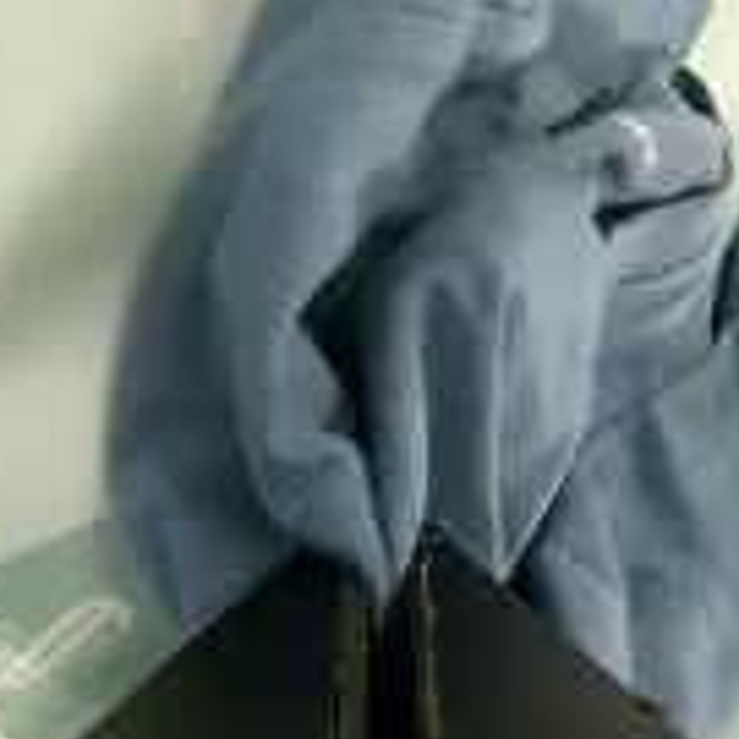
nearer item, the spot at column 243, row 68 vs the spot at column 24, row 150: The spot at column 24, row 150.
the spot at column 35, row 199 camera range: 168 millimetres.
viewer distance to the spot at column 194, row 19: 180 millimetres.
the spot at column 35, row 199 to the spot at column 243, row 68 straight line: 39 millimetres.
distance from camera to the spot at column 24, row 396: 177 millimetres.
